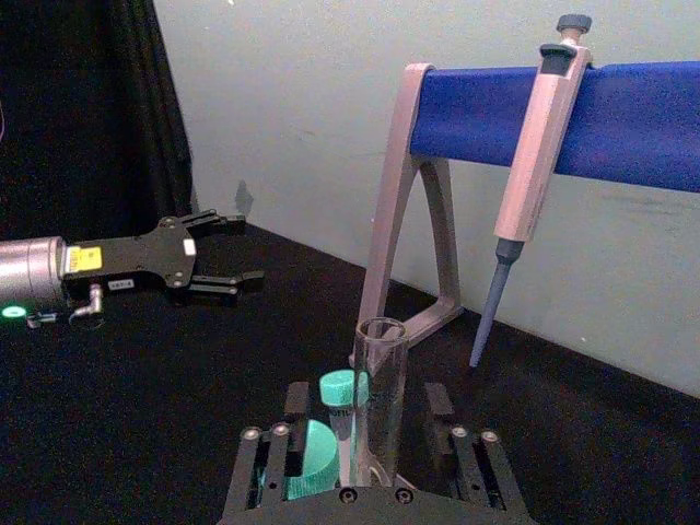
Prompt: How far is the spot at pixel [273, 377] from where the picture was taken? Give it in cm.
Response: Seen from the camera, the spot at pixel [273, 377] lies at a depth of 41.7 centimetres.

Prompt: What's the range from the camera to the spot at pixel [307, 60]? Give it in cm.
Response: The estimated depth of the spot at pixel [307, 60] from the camera is 58.8 centimetres.

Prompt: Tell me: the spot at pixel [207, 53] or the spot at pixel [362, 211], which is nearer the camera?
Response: For the spot at pixel [207, 53] versus the spot at pixel [362, 211], closer to the camera is the spot at pixel [362, 211].

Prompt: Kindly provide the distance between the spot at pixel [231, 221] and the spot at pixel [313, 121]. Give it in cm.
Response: A straight line from the spot at pixel [231, 221] to the spot at pixel [313, 121] would be 27.8 centimetres long.

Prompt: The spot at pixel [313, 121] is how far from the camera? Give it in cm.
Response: The z-distance from the camera to the spot at pixel [313, 121] is 62.1 centimetres.

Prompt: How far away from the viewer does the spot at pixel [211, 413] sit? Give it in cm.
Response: Measured from the camera, the spot at pixel [211, 413] is 37.4 centimetres away.

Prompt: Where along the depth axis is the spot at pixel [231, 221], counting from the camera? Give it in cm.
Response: As far as I can tell, the spot at pixel [231, 221] is 40.4 centimetres from the camera.

